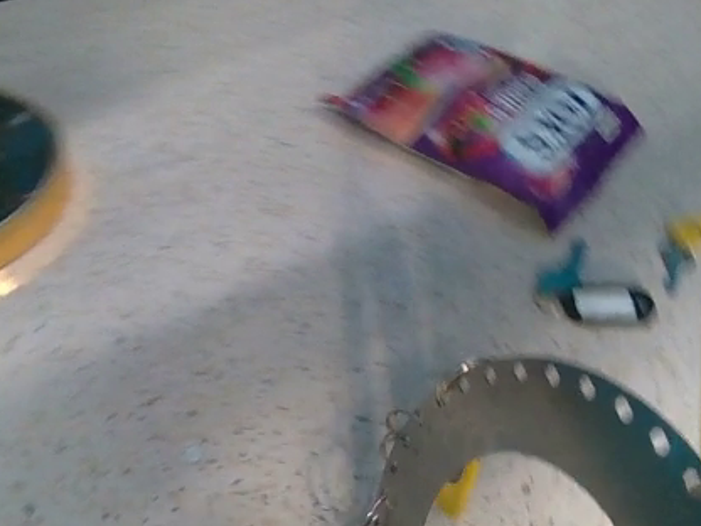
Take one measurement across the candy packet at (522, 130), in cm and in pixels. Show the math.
Real span ≈ 14.7 cm
Edges: (394, 60), (602, 175)
Apparent span = √((602 − 394)² + (175 − 60)²) = 238 px
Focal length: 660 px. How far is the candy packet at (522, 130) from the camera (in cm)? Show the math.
Distance = focal length × real span / apparent span = 660 × 14.7 / 238 = 40.8 cm
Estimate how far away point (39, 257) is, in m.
0.332
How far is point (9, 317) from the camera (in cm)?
30.8
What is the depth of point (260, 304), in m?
0.322
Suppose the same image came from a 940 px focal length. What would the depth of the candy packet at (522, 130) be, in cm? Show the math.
Distance = focal length × real span / apparent span = 940 × 14.7 / 238 = 58.1 cm
